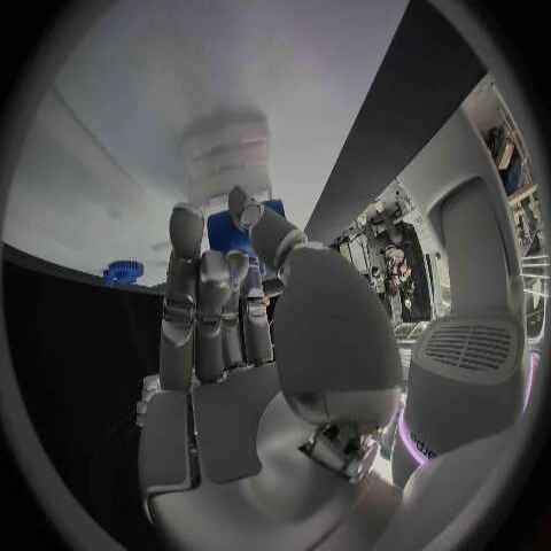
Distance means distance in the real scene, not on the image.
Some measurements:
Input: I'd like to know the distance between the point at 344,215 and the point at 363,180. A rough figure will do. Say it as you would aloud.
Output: Nine centimetres.
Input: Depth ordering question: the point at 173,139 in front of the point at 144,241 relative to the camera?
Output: Yes.
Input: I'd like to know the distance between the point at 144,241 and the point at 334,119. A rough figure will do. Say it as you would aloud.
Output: Twenty-three centimetres.
